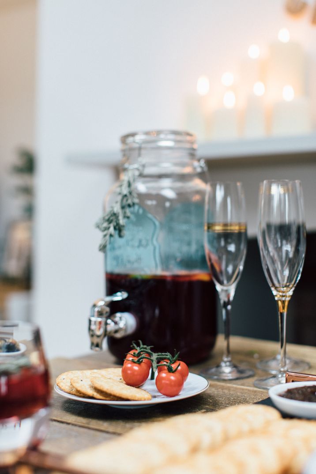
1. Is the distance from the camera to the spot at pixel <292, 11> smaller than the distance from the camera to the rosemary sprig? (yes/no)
no
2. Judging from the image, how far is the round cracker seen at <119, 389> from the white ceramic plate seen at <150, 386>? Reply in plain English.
roughly 7.1 centimetres
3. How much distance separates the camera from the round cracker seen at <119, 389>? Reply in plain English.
Its depth is about 86.5 centimetres.
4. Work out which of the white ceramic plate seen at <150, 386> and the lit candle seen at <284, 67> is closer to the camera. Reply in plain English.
the white ceramic plate
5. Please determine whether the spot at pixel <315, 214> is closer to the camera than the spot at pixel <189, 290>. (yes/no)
no
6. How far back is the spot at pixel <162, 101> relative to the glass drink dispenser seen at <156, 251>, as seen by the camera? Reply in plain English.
Roughly 68.1 centimetres.
